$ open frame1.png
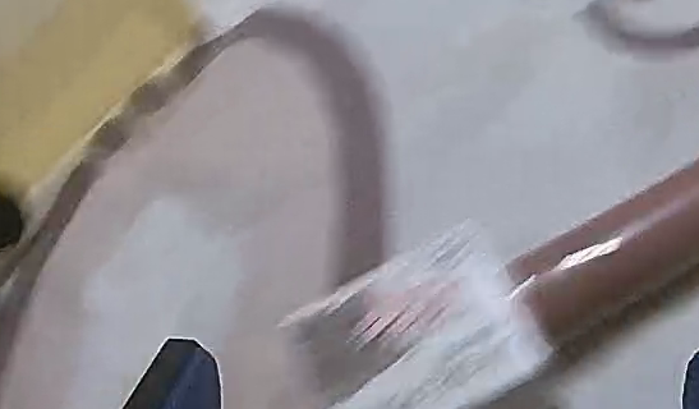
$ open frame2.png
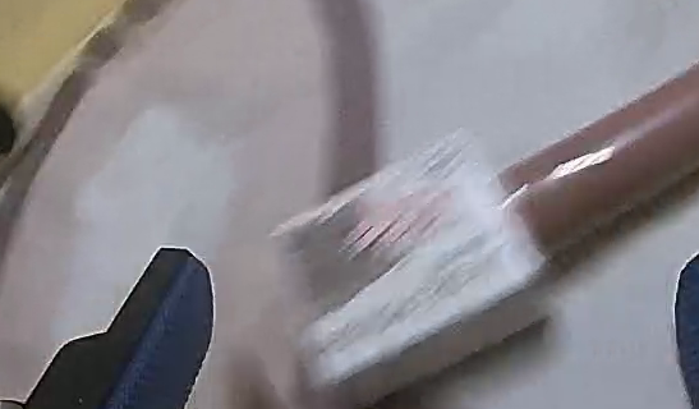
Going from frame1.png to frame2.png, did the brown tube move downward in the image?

no

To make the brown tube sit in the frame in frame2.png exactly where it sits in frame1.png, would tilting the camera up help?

yes

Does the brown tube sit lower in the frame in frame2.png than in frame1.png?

no

